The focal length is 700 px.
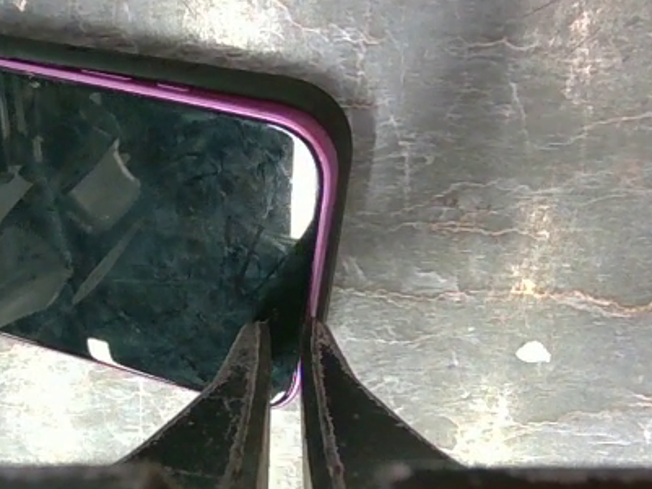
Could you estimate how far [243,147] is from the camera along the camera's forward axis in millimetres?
137

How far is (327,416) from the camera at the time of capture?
0.303 feet

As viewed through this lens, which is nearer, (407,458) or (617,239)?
(407,458)

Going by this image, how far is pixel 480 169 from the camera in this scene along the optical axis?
14.5cm

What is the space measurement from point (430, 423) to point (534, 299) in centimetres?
4.5

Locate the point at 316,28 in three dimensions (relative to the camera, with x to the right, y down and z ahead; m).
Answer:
(-0.002, -0.042, 0.137)

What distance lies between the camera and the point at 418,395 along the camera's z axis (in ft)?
0.576

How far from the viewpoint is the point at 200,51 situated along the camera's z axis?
14.3cm

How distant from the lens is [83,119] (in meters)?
0.141

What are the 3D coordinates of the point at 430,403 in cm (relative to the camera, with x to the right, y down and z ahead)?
(2.6, 4.0, 17.6)

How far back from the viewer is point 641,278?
0.151m

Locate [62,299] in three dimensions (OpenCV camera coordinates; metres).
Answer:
(-0.063, 0.013, 0.165)

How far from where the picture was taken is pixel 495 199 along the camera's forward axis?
0.148 metres

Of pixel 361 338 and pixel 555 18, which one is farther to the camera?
pixel 361 338

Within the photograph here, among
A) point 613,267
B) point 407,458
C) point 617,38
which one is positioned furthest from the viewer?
point 613,267

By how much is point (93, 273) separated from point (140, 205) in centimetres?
2.3

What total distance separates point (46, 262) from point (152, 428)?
0.063 meters

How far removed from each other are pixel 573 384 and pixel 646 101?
0.223 ft

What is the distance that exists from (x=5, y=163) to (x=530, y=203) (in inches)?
4.43

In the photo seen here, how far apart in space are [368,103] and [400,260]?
0.037 metres

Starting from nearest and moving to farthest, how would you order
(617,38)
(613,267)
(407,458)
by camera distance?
(407,458) → (617,38) → (613,267)

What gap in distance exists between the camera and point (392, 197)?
0.151 metres

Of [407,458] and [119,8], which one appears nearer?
[407,458]
